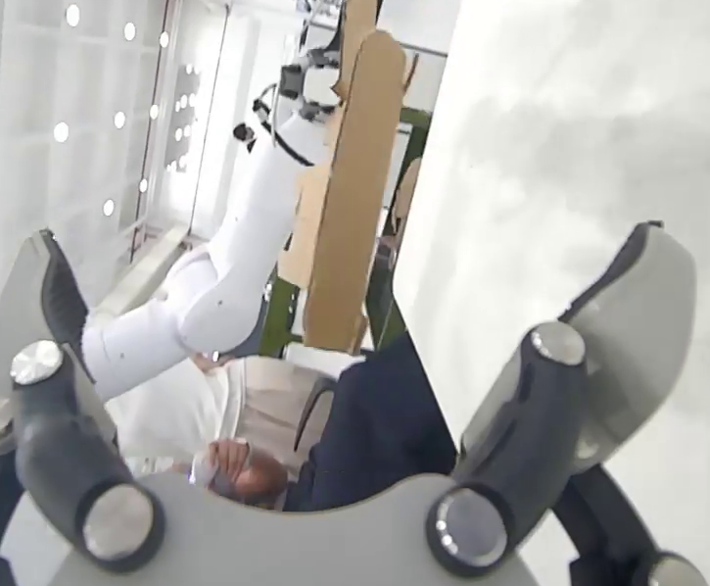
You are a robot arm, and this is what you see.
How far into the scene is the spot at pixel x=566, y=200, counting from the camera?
34.3 centimeters

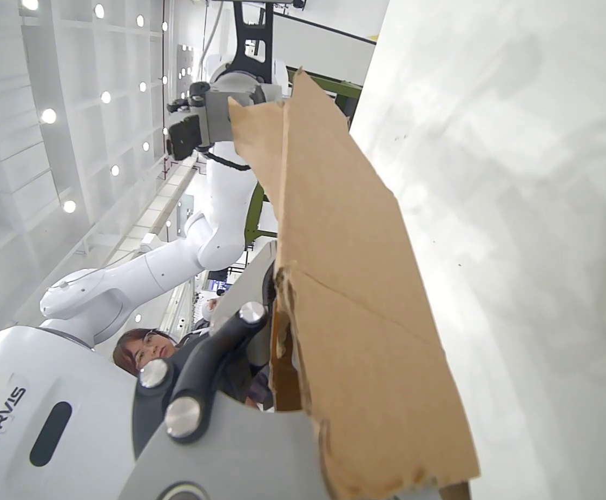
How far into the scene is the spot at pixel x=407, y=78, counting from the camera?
35.3 centimeters

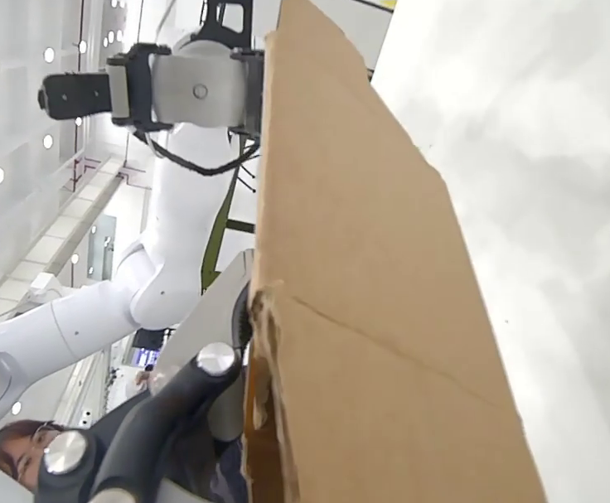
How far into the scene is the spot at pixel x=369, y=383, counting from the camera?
7.3 centimeters

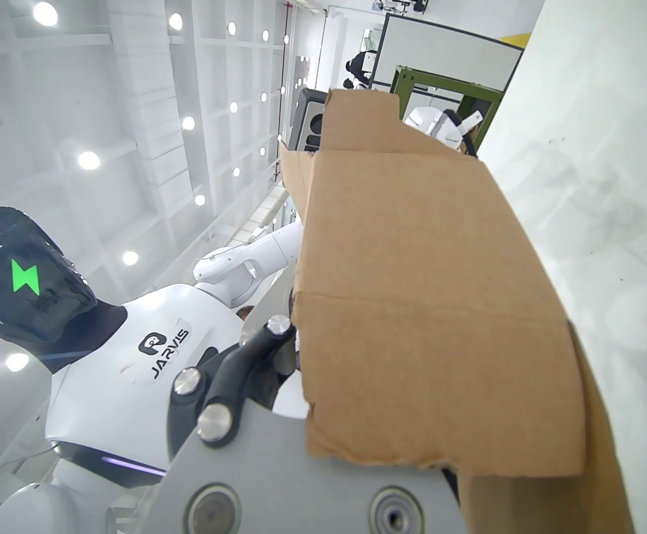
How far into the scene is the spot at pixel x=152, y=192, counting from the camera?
456.5 centimeters

